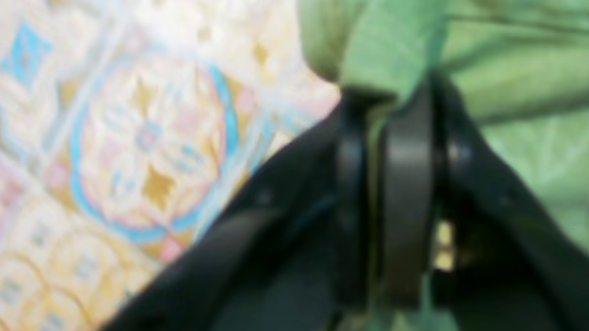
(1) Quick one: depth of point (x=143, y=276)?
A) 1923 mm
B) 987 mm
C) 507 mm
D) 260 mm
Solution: D
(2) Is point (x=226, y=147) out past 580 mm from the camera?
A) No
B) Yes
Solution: A
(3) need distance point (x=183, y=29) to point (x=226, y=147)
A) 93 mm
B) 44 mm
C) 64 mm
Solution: C
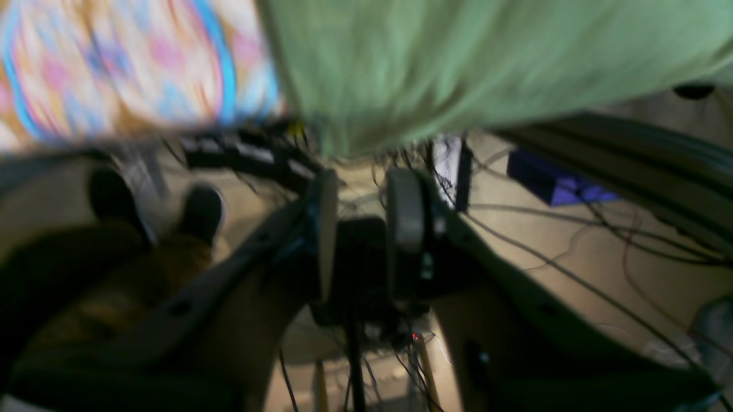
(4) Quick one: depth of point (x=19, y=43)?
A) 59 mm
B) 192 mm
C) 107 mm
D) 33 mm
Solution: C
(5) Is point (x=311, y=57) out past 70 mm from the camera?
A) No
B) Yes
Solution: B
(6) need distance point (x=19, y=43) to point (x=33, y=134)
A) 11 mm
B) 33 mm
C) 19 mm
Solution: B
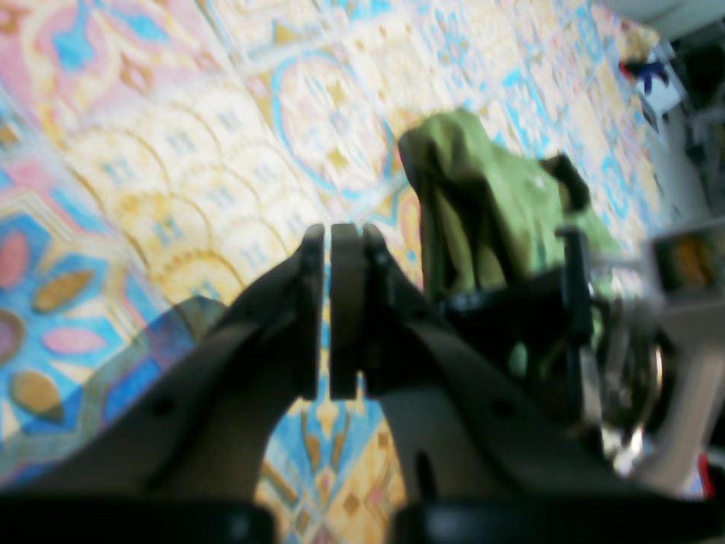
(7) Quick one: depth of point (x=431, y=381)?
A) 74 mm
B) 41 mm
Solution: A
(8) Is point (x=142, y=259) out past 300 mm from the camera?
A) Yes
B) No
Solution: B
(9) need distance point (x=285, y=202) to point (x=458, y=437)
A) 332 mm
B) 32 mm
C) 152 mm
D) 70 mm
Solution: C
